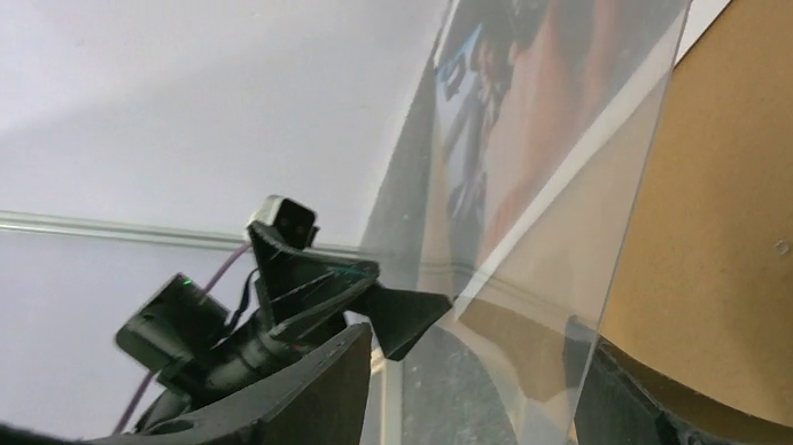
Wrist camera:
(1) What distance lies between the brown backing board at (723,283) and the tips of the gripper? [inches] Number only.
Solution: 3.2
